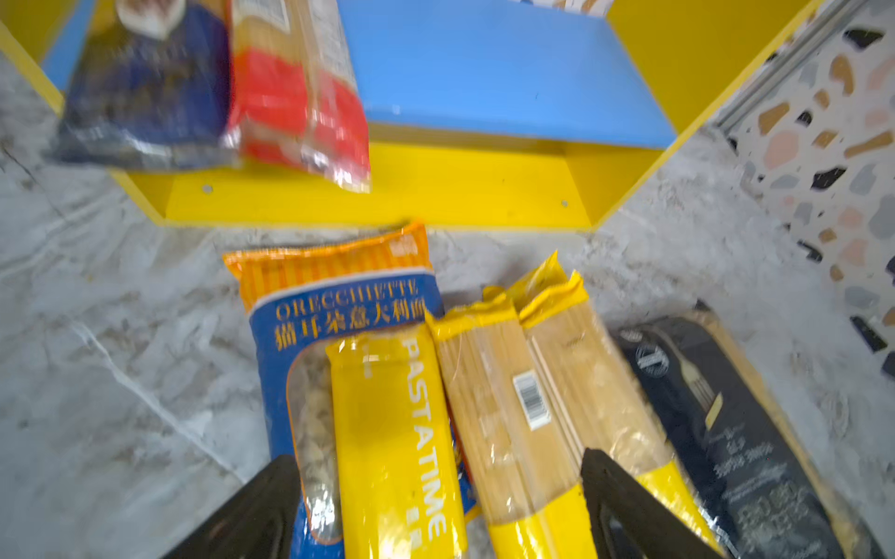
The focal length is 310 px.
Query: sideways offset the yellow spaghetti pack located at <604, 420> vs gripper
(a) right: 13.2 cm
(b) left: 13.2 cm
Result: a
Query: the depth at the yellow spaghetti pack located at <604, 420>?
(a) 12.0 cm
(b) 24.9 cm
(c) 5.8 cm
(d) 51.7 cm
Result: b
